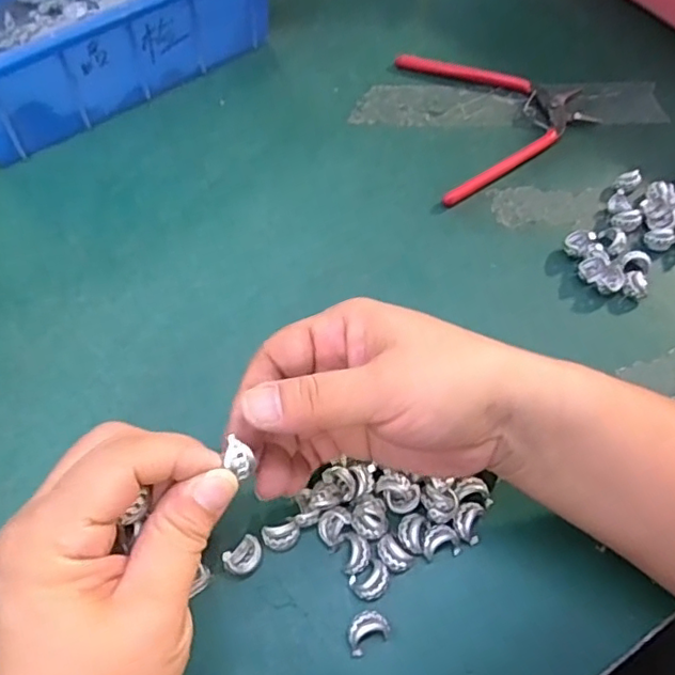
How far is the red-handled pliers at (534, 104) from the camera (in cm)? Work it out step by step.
Opposite edges: (445, 207), (598, 119)
Real span across the view ≈ 12.5 cm
Span in pixels = sqrt((598 - 445)^2 + (207 - 119)^2) = 177 px
Focal length ≈ 620 px
Distance from the camera = focal length * real span / span in pixels = 620 * 12.5 / 177 = 43.8 cm
